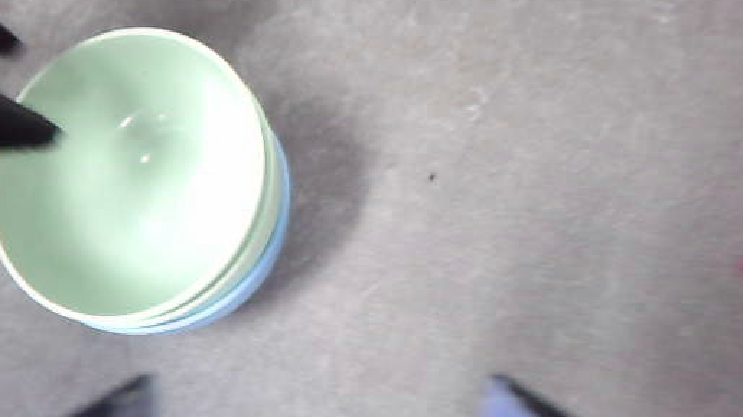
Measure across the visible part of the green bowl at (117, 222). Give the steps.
Real size ≈ 13.4 cm
Edges: (20, 285), (233, 72)
Apparent size = √((233 - 20)² + (285 - 72)²) = 301 px
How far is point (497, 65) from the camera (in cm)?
37.8
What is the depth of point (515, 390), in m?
0.106
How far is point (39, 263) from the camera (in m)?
0.306
